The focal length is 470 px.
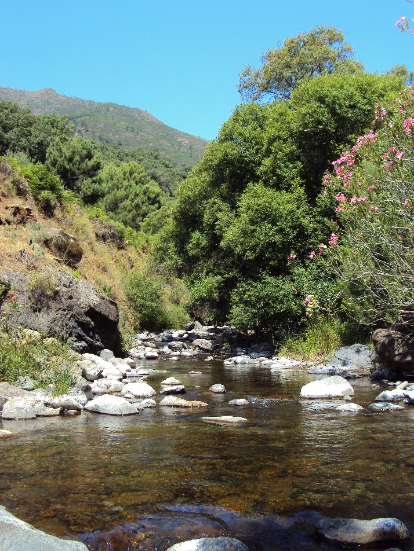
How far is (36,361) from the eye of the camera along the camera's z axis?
878 cm

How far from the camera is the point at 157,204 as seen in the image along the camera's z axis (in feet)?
158

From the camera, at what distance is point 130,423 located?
691 centimetres

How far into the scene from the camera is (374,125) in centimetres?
1438

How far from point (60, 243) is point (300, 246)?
8237mm

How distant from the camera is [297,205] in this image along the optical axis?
1646cm

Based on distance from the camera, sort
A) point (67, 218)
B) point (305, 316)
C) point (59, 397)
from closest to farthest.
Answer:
point (59, 397) → point (305, 316) → point (67, 218)

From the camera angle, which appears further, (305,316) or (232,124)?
(232,124)

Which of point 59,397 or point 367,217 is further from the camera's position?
point 367,217

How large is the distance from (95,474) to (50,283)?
8078 millimetres

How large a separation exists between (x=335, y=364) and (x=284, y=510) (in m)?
9.60

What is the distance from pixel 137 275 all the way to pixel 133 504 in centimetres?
1855

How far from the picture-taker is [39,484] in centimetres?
441

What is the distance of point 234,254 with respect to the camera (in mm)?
18847

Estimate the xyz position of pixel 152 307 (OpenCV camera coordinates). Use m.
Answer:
(-2.63, 1.55, 22.77)

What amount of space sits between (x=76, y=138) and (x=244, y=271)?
91.3ft

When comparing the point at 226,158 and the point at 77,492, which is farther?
the point at 226,158

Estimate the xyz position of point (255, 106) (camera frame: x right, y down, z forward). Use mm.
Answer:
(2140, -7403, 20593)

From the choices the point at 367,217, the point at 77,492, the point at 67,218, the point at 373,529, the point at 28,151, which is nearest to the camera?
the point at 373,529

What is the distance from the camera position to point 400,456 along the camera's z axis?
523cm

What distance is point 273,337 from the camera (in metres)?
17.5

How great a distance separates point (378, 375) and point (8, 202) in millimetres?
13413

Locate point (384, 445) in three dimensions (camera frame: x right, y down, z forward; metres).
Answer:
(2.13, 2.04, 5.65)
